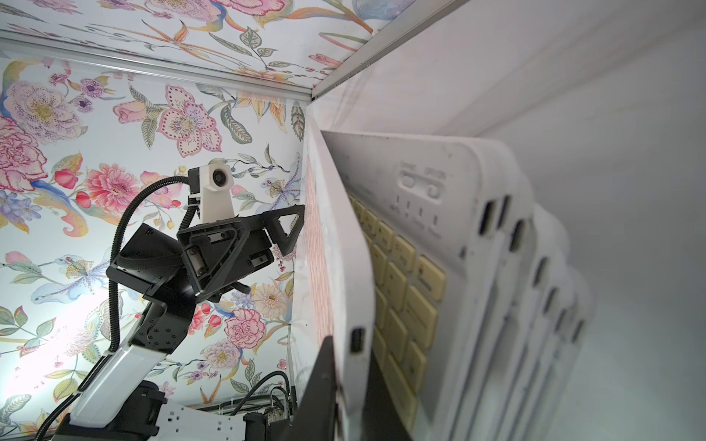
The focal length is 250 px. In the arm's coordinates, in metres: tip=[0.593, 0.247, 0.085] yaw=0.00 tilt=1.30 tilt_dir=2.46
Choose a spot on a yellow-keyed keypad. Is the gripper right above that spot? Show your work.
Yellow-keyed keypad: pixel (400, 291)
Going straight down, the gripper lands at: (391, 347)
Gap right in the picture ~ 0.010 m
Gap up in the picture ~ 0.022 m
Picture right, in the arm's axes = (cos(yaw), sin(yaw)) = (cos(0.00), sin(0.00)) = (1.000, 0.000)
Picture up, in the arm's axes = (-sin(yaw), cos(yaw)) = (0.000, 1.000)
Move = gap right * picture right + gap up * picture up = 0.010 * (1.000, 0.000) + 0.022 * (0.000, 1.000) = (0.010, 0.022) m
Goal = tip + move = (0.593, 0.247) + (0.010, 0.022) = (0.603, 0.269) m
Length of the move = sqrt(0.010**2 + 0.022**2) = 0.024 m
Lined up (within 0.02 m)? 0.024 >= 0.02, so no
